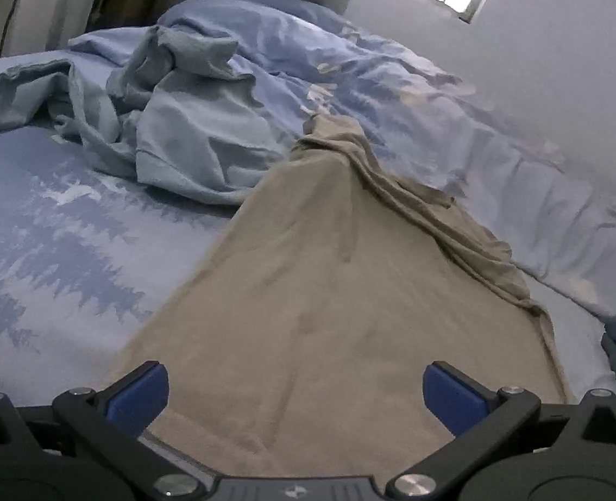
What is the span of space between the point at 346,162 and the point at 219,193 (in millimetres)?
181

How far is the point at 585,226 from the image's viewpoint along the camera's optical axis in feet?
3.123

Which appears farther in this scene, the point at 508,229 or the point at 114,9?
the point at 114,9

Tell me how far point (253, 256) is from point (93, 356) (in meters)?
0.170

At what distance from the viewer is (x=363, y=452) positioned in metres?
0.250

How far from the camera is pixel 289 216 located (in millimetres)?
407

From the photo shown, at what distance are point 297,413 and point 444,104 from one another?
97.6cm

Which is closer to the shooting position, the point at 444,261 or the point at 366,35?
the point at 444,261

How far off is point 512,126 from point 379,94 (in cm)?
52.1

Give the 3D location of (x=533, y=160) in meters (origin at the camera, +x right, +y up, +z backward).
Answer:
(0.667, 0.271, -1.053)

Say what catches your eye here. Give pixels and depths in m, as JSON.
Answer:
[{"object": "tan cotton garment", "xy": [328, 300], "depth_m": 0.362}]

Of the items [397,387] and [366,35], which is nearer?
[397,387]

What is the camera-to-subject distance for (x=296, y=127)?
2.618 ft

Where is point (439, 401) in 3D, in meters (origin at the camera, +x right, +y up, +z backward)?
(0.045, -0.051, -0.127)

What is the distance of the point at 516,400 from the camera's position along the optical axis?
0.271 ft

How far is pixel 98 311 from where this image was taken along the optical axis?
244 millimetres

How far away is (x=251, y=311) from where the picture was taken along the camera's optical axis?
302mm

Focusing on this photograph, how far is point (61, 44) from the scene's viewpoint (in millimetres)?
924
